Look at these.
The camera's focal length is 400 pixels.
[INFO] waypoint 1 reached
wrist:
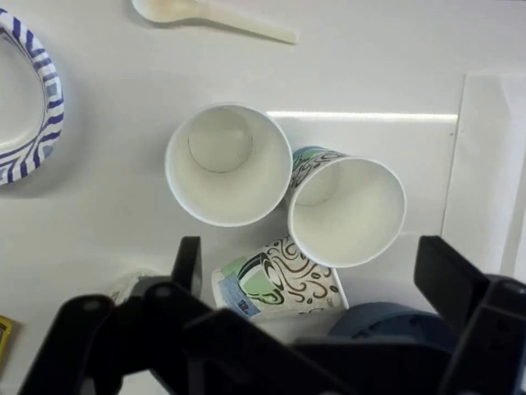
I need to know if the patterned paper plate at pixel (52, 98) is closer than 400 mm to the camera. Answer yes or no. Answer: Yes
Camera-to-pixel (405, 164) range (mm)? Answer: It's about 418 mm away.
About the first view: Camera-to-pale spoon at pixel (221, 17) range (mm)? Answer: It's about 345 mm away.
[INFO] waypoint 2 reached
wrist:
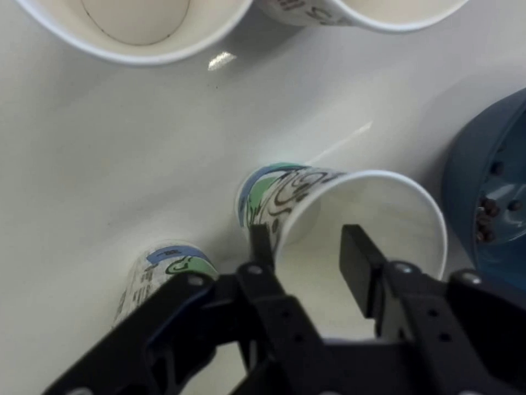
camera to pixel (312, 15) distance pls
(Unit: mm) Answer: It's 186 mm away.
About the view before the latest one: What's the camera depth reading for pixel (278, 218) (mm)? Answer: Maybe 417 mm.
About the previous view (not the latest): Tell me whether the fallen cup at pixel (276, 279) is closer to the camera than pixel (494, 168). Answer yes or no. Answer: Yes
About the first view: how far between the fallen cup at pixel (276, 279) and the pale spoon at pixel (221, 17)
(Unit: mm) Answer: About 236 mm apart.
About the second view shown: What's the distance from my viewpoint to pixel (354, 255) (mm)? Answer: I'd say 153 mm.
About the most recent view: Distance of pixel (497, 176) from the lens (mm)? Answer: I'd estimate 336 mm.
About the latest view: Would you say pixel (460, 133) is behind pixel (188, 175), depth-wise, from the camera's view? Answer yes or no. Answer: Yes
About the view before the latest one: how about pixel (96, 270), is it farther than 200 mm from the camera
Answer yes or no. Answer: Yes
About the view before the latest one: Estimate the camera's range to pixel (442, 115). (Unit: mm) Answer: It's roughly 407 mm from the lens.
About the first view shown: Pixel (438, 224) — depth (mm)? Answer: About 447 mm.
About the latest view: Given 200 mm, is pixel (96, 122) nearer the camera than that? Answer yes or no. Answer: No
